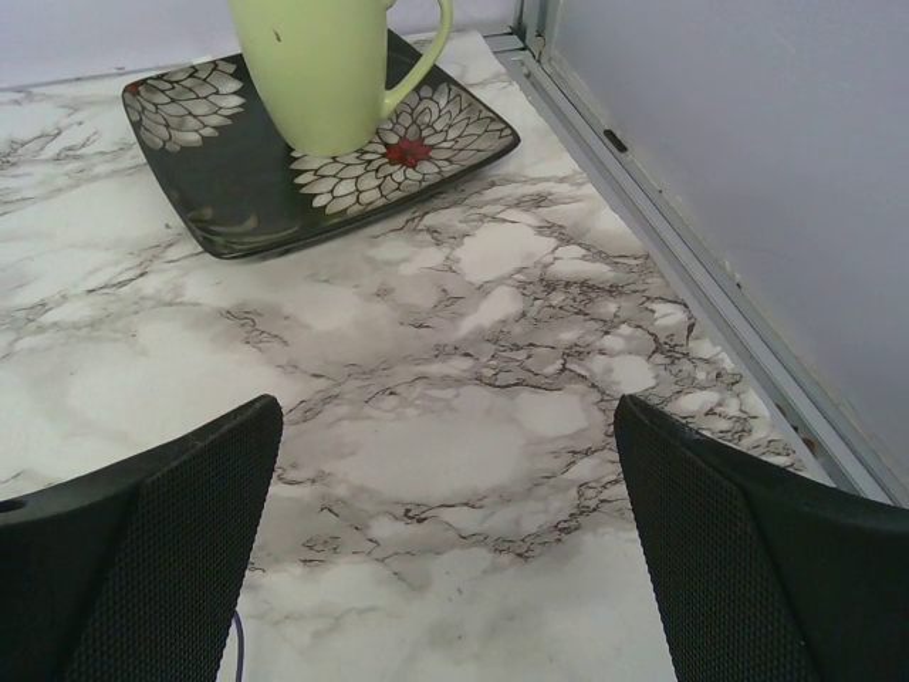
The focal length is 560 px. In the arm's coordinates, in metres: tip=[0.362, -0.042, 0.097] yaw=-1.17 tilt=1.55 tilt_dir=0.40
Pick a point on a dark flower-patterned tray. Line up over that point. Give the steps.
Dark flower-patterned tray: pixel (250, 198)
Where the gripper would land: (447, 529)
Offset right in the image: about -0.115 m
Offset up in the image: about 0.183 m
Image right, in the arm's axes = (cos(yaw), sin(yaw)) = (cos(-1.17), sin(-1.17)) = (0.390, -0.921)
Image up, in the arm's axes = (-sin(yaw), cos(yaw)) = (0.921, 0.390)
Move = offset right * image right + offset up * image up = -0.115 * (0.390, -0.921) + 0.183 * (0.921, 0.390) = (0.124, 0.177) m
Goal = tip + move = (0.362, -0.042) + (0.124, 0.177) = (0.486, 0.135) m
Length of the move = sqrt(0.124^2 + 0.177^2) = 0.216 m
Lined up before moving (within 0.02 m)? 0.216 >= 0.02, so no
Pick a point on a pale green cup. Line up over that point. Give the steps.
Pale green cup: pixel (314, 53)
Where the gripper would land: (447, 529)
Offset right in the image: about -0.067 m
Offset up in the image: about 0.209 m
Image right, in the arm's axes = (cos(yaw), sin(yaw)) = (cos(-1.17), sin(-1.17)) = (0.390, -0.921)
Image up, in the arm's axes = (-sin(yaw), cos(yaw)) = (0.921, 0.390)
Move = offset right * image right + offset up * image up = -0.067 * (0.390, -0.921) + 0.209 * (0.921, 0.390) = (0.166, 0.143) m
Goal = tip + move = (0.362, -0.042) + (0.166, 0.143) = (0.528, 0.101) m
Length of the move = sqrt(0.166^2 + 0.143^2) = 0.219 m
Lined up before moving (within 0.02 m)? 0.219 >= 0.02, so no
